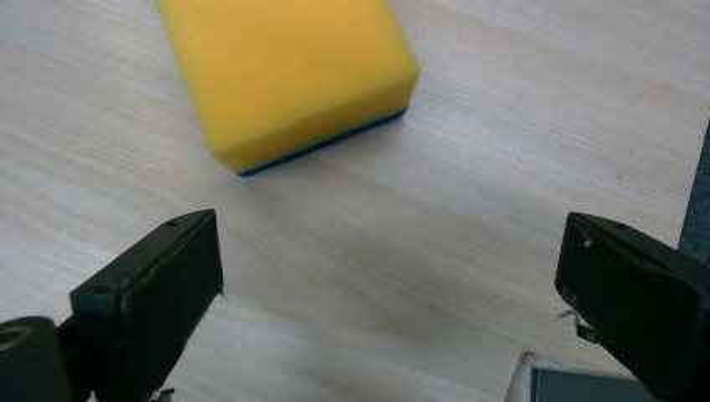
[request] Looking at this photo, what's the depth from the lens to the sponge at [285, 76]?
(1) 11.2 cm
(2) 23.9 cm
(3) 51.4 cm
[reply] 1
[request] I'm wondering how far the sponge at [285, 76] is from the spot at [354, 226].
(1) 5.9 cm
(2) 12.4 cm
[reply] 1
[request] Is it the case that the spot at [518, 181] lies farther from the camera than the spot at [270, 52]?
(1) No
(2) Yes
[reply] 2
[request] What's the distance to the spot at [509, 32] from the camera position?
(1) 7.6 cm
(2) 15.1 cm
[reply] 2
